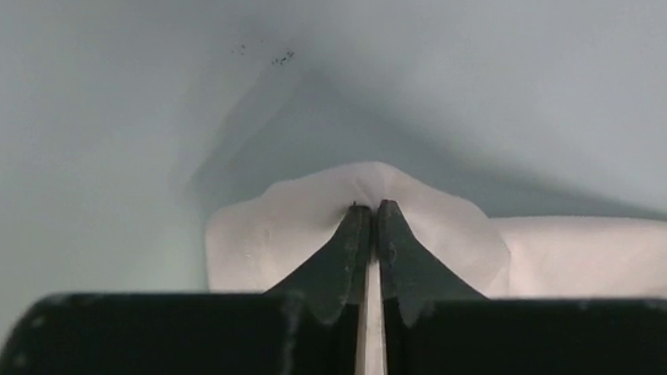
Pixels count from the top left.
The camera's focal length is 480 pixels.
**Quick one: fingertip distance to the white cloth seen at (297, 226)?
A: 2.2 inches B: 1.3 inches**
B

